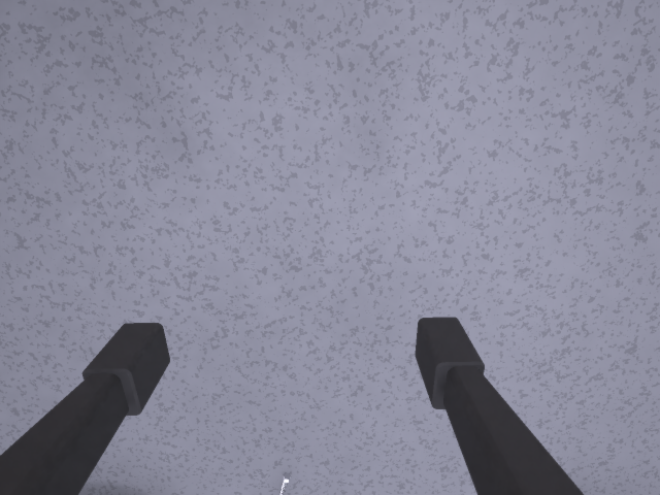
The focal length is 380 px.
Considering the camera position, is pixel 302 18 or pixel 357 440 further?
pixel 357 440

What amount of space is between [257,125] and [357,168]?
0.049 m

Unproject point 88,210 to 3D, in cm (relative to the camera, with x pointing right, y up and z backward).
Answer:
(-11.5, 1.7, -18.1)

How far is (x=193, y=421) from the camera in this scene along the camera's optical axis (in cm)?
22.8

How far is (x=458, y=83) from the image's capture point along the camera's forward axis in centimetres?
16.2

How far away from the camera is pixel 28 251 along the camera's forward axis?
0.188 meters

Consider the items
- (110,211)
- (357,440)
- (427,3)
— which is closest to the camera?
(427,3)

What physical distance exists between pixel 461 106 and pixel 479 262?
0.249 ft

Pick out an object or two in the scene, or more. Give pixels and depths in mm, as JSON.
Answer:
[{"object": "bolt", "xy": [285, 483], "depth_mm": 241}]

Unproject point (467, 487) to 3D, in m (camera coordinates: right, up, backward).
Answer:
(0.090, -0.157, -0.249)

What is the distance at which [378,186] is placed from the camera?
0.583 feet

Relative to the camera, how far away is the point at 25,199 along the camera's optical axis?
0.586ft

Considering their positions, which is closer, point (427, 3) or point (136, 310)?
point (427, 3)

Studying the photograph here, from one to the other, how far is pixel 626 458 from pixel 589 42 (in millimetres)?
248

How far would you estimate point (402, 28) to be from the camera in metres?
0.155

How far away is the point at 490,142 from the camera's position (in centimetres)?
17.1

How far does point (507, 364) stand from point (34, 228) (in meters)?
0.257

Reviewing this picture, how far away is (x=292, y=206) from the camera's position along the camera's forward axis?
181mm
